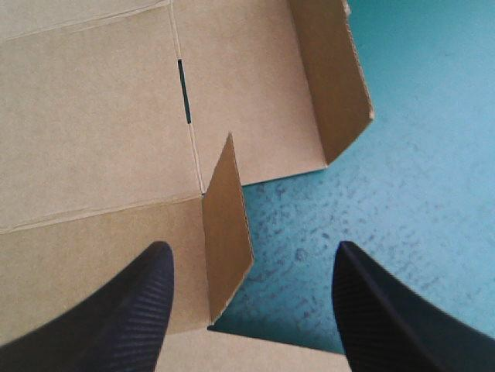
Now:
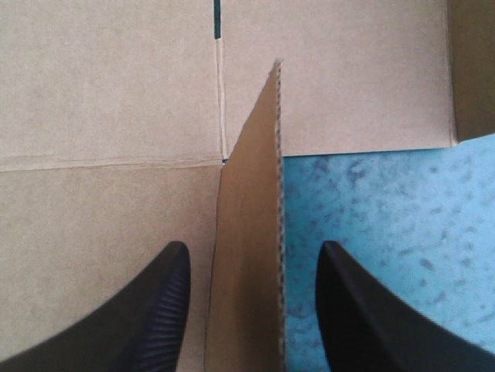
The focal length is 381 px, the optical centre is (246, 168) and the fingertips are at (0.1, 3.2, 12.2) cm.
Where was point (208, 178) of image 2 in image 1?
[194, 206]
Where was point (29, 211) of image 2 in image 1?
[77, 245]
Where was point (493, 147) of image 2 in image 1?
[348, 166]
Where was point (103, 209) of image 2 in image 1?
[129, 235]
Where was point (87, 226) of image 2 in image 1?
[121, 247]
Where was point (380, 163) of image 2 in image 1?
[292, 183]
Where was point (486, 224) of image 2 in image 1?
[351, 207]
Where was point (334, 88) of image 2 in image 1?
[260, 144]
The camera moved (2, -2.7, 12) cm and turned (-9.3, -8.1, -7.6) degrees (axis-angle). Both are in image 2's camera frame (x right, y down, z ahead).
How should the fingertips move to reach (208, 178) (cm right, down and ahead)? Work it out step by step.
Same point in image 1: (194, 206)
Lens distortion: small
Corrected for the turn = (194, 206) rotated by (9.3, 8.1, 7.6) degrees = (248, 140)
Parallax in x = 248 - 208 = 40 px
Pixels from centre = 248 - 246 = 2 px
Depth = (focal length · move right - pixels from centre · move ahead) / parallax = (381 · 2 - 2 · 12) / 40 = (762 - 24) / 40 = 738 / 40 = 18.4 cm
Right of the camera = (x - centre x) · depth / focal length = (208 - 246) · 18.4 / 381 = -1.8 cm
Down from the camera = (y - centre y) · depth / focal length = (178 - 168) · 18.4 / 381 = 0.5 cm
From the fingertips = (right, down, depth) - fingertips = (-1.8, 0.5, 18.4) - (0.1, 3.2, 12.2) = (-1.9, -2.7, 6.2) cm
Between the fingers? no
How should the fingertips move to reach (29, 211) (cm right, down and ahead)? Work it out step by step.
Same point in image 1: (77, 245)
Lens distortion: small
Corrected for the turn = (77, 245) rotated by (9.3, 8.1, 7.6) degrees = (136, 162)
Parallax in x = 136 - 29 = 107 px
Pixels from centre = 136 - 246 = -110 px
Depth = (focal length · move right - pixels from centre · move ahead) / parallax = (381 · 2 - (-110) · 12) / 107 = (762 - (-1320)) / 107 = 2082 / 107 = 19.5 cm
Right of the camera ≈ -11.0 cm
Down from the camera ≈ 2.2 cm
From the fingertips = (right, down, depth) - fingertips = (-11.0, 2.2, 19.5) - (0.1, 3.2, 12.2) = (-11.1, -1.0, 7.3) cm
Between the fingers? no
